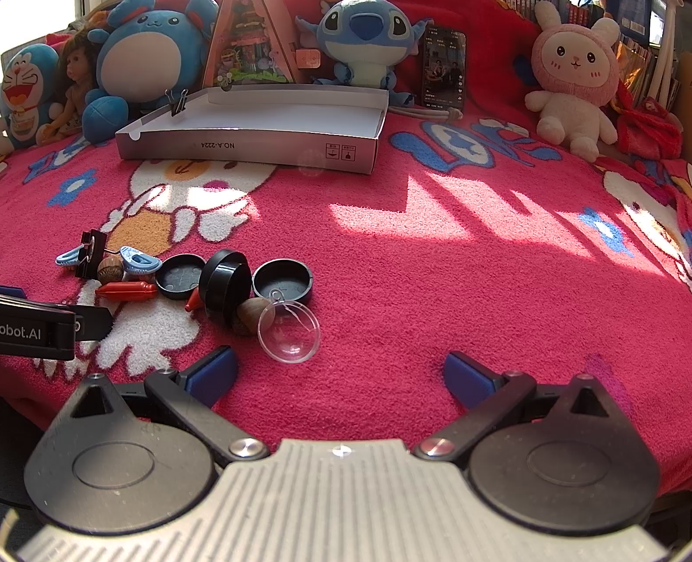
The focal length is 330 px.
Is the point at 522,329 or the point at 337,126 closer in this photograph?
the point at 522,329

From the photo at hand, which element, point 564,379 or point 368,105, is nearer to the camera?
point 564,379

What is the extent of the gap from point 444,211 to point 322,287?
0.413 ft

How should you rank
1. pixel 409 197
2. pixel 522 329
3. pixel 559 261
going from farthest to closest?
pixel 409 197 → pixel 559 261 → pixel 522 329

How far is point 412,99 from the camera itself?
0.43 meters

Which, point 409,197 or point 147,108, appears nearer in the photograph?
point 409,197

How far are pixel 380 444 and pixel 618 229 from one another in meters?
0.36

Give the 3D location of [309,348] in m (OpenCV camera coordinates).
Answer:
(-0.017, 0.032, 0.154)

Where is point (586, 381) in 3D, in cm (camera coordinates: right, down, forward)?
(7.0, 3.0, 7.3)

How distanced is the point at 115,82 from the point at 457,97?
577mm

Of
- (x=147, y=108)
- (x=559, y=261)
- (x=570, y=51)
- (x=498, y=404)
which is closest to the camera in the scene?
(x=498, y=404)

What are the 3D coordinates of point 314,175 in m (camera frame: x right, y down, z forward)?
(-0.028, -0.094, 0.278)

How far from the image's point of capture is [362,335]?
16.3 cm

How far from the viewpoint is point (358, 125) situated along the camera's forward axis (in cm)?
37.6

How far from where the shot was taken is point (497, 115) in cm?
46.8

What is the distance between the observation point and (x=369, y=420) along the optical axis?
0.432ft

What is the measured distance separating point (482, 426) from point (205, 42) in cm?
60.9

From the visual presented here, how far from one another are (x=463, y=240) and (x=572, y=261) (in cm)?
9.6

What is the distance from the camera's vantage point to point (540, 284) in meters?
0.19

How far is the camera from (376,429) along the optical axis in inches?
5.06

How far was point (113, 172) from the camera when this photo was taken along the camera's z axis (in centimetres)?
28.4

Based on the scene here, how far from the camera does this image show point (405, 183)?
278 mm

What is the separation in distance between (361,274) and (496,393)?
127 millimetres
